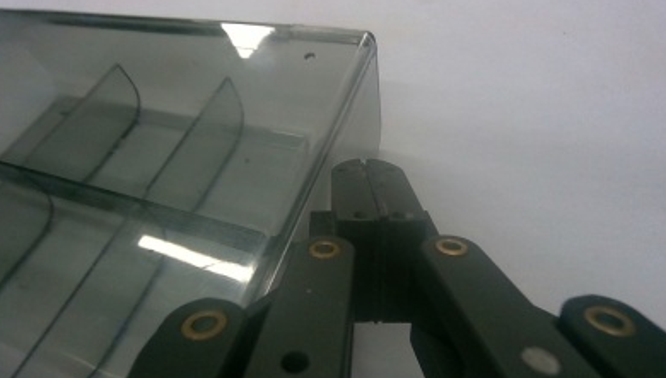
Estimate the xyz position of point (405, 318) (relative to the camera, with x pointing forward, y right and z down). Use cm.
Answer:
(8.1, 1.6, 2.9)

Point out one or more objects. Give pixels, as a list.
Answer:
- smoky clear box (147, 187)

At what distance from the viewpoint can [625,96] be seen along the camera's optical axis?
14.5 centimetres

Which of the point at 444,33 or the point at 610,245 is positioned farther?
the point at 444,33

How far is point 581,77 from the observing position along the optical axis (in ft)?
0.505

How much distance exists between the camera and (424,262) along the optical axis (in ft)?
0.230

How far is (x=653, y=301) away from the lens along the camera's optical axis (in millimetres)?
102

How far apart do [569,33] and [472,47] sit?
1.74 inches

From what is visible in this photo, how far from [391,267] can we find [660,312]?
0.082 m

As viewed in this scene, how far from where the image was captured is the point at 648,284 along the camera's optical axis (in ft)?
0.346

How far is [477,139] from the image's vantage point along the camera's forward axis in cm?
14.5

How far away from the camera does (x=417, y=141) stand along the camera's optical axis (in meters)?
0.150

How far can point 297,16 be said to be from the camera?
216mm

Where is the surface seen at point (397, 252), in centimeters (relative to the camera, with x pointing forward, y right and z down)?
(8.0, 1.4, 1.4)

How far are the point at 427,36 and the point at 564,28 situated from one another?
0.063m

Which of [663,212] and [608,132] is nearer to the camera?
[663,212]

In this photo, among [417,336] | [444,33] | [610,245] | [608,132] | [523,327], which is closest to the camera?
[523,327]

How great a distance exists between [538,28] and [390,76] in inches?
2.96
